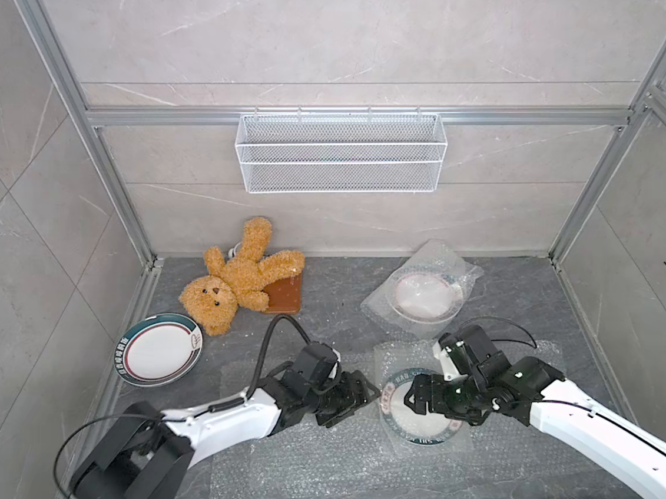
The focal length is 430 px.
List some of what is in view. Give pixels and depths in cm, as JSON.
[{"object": "brown teddy bear", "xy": [212, 303], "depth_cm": 101.9}, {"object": "brown wooden block", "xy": [285, 293], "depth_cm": 110.7}, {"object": "white wire mesh basket", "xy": [386, 159], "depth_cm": 89.6}]
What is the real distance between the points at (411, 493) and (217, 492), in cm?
37.4
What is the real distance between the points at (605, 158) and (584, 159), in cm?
4.3
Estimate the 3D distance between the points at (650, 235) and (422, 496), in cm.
73.8
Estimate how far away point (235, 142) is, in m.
0.862
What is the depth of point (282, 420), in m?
0.640
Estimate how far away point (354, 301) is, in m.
1.118
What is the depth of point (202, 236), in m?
1.213
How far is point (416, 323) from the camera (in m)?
1.046
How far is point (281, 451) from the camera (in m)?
0.872
